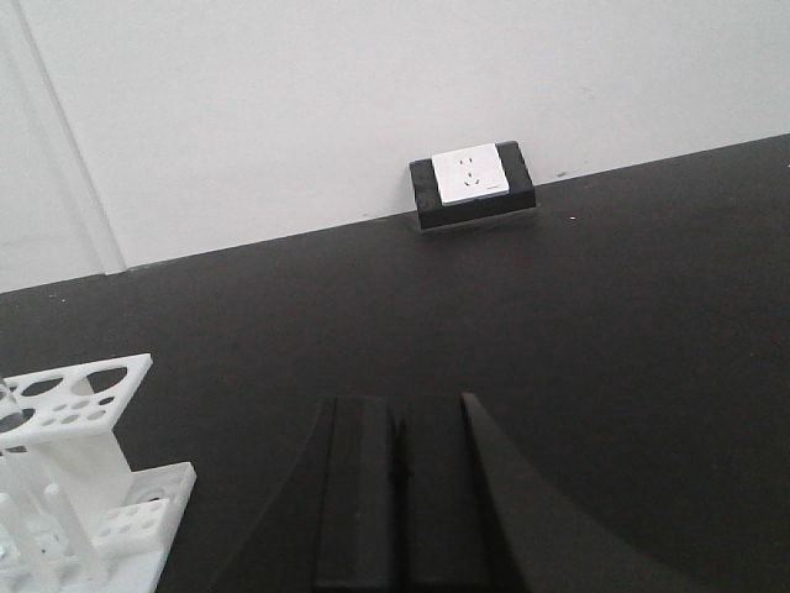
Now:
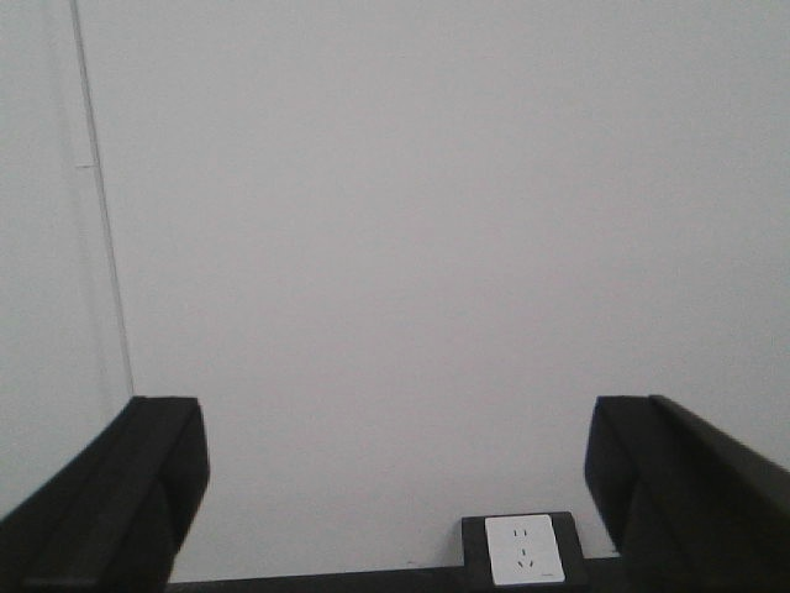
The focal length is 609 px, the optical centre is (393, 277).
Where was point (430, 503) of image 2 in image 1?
[377, 154]
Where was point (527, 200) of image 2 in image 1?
out of view
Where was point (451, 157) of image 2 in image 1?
out of view
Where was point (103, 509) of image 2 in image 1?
on the gripper
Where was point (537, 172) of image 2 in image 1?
out of view
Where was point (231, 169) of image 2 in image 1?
out of view
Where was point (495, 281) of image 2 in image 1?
out of view
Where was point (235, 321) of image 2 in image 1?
out of view
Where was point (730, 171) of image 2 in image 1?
out of view
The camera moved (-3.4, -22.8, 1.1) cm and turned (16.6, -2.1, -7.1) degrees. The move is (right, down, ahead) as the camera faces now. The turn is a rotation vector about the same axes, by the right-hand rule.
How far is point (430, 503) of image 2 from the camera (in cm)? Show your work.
Same point in image 1: (377, 154)
Lens distortion: small
Corrected for the turn = (377, 154) rotated by (-16.6, 2.1, 7.1) degrees = (404, 332)
Shift in y = 332 - 503 = -171 px
Pixels from centre = 332 - 277 = 55 px
Depth = (focal length * move down - pixels from centre * move ahead) / shift = (609 * (-22.8) - 55 * 1.1) / (-171) = (-13885.2 - 60.5) / (-171) = -13945.7 / (-171) = 81.6 cm
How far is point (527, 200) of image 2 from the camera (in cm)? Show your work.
Same point in image 1: out of view, so can't triangulate
Depth ≈ 76.9 cm
